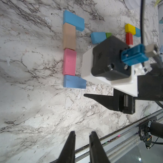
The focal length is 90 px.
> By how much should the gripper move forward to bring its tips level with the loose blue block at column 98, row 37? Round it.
I'd say 25 centimetres.
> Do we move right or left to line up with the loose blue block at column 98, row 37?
It's right for the loose blue block at column 98, row 37.
